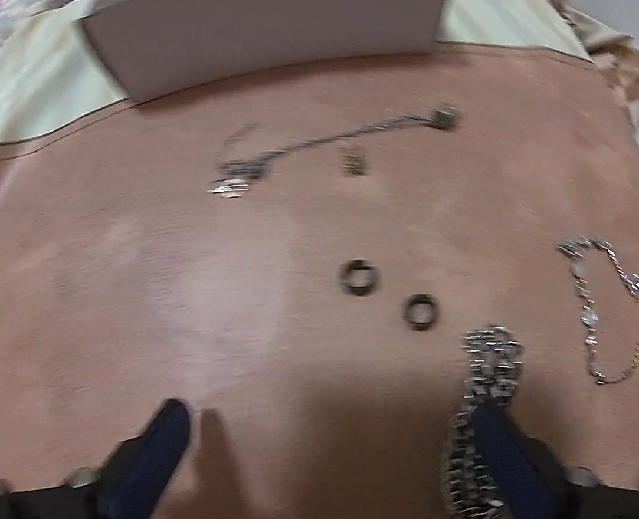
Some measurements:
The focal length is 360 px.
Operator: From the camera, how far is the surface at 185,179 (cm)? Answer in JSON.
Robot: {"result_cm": 15.7}
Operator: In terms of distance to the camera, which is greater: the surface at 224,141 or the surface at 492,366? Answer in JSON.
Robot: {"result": "surface at 224,141"}
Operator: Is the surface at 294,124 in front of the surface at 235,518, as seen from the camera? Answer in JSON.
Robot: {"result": false}
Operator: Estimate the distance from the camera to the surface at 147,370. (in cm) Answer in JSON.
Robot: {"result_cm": 12.8}
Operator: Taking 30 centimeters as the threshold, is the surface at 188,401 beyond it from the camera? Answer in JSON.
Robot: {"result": false}
